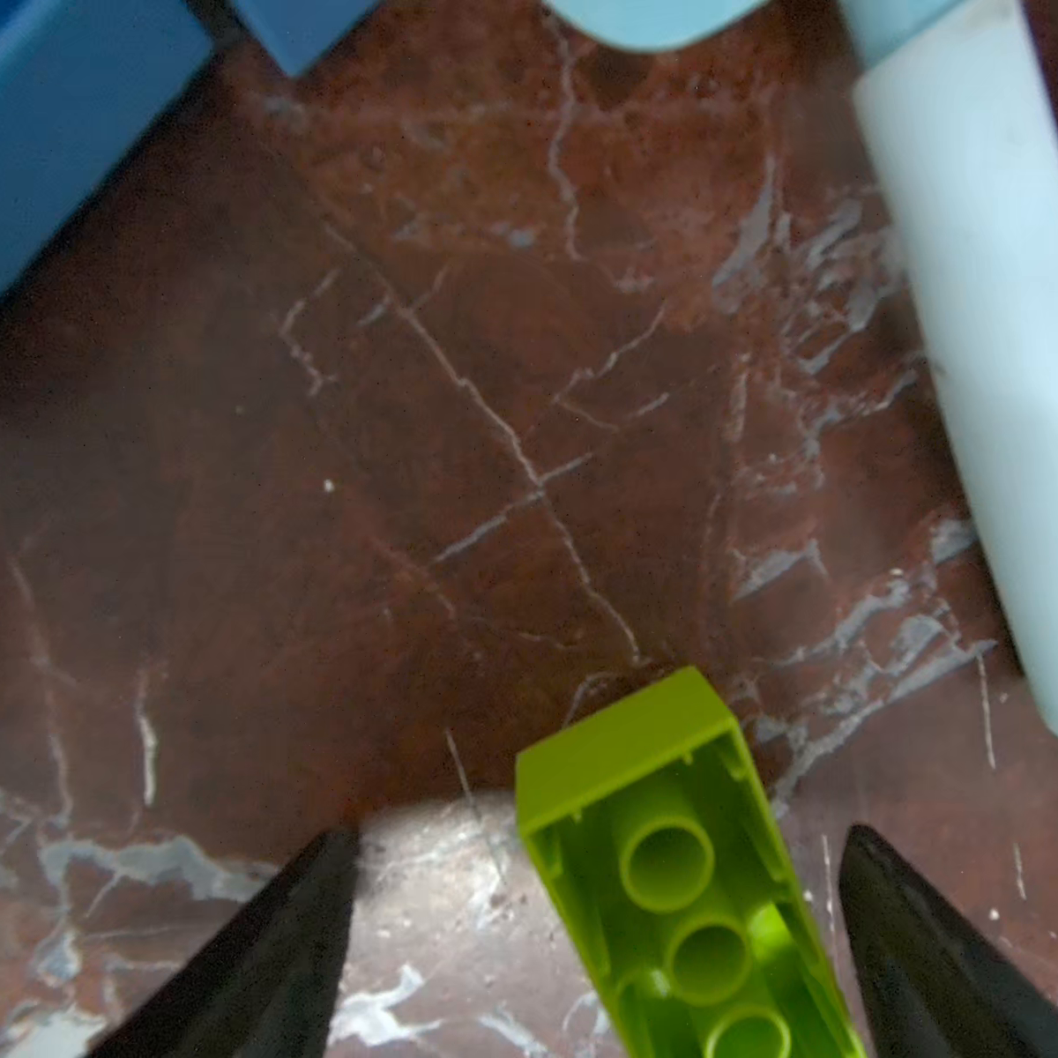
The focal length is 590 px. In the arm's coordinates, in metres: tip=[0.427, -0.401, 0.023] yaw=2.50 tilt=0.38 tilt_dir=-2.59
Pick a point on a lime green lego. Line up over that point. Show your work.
Lime green lego: at (678, 880)
Where the gripper would land: (589, 869)
Gap right in the picture ≈ 0.010 m
Gap up in the picture ≈ 0.006 m
Picture right, in the arm's axes = (cos(yaw), sin(yaw)) = (cos(2.50), sin(2.50)) = (-0.801, 0.598)
Picture up, in the arm's axes = (-sin(yaw), cos(yaw)) = (-0.598, -0.801)
Move = gap right · picture right + gap up · picture up = 0.010 · (-0.801, 0.598) + 0.006 · (-0.598, -0.801) = (-0.012, 0.001) m
Target = tip + move = (0.427, -0.401) + (-0.012, 0.001) = (0.415, -0.400) m
Length of the move = √((-0.012)² + 0.001²) = 0.012 m
Lined up before the move (within 0.02 m)? 0.012 < 0.02, so yes
